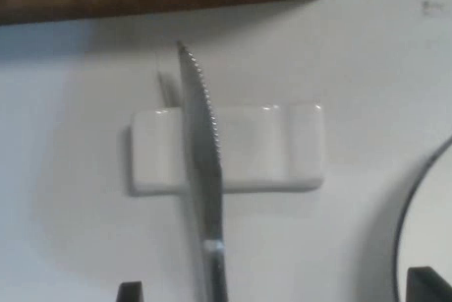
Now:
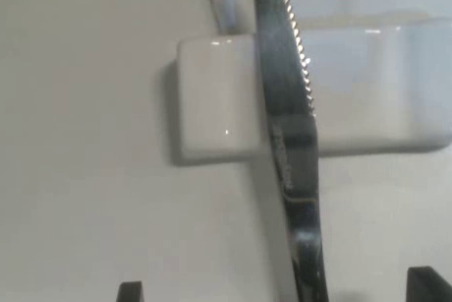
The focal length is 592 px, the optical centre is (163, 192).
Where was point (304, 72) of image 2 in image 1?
[215, 134]
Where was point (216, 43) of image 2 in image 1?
[159, 112]
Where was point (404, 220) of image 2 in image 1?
[286, 241]
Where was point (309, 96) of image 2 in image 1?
[218, 151]
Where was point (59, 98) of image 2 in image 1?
[50, 148]
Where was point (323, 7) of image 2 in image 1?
[237, 90]
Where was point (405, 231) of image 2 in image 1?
[286, 248]
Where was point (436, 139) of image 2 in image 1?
[306, 183]
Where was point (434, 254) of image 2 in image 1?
[306, 266]
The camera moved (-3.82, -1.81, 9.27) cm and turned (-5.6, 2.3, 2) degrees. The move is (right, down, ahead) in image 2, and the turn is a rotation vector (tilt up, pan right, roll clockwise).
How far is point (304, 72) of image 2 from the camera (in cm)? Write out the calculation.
Match in image 1: (215, 134)
Lens distortion: small
Corrected for the turn = (215, 134) rotated by (5.6, -2.3, -2) degrees = (189, 74)
Parallax in x = 189 - 304 = -115 px
Pixels from centre = 189 - 163 = 26 px
Depth = (focal length * move right - pixels from centre * move ahead) / parallax = (592 * (-3.82) - 26 * 9.27) / (-115) = (-2261.44 - 241.02) / (-115) = -2502.46 / (-115) = 21.8 cm
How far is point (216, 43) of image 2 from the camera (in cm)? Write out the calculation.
Match in image 1: (159, 112)
Lens distortion: small
Corrected for the turn = (159, 112) rotated by (5.6, -2.3, -2) degrees = (131, 53)
Parallax in x = 131 - 216 = -85 px
Pixels from centre = 131 - 163 = -32 px
Depth = (focal length * move right - pixels from centre * move ahead) / parallax = (592 * (-3.82) - (-32) * 9.27) / (-85) = (-2261.44 - (-296.64)) / (-85) = -1964.8 / (-85) = 23.1 cm
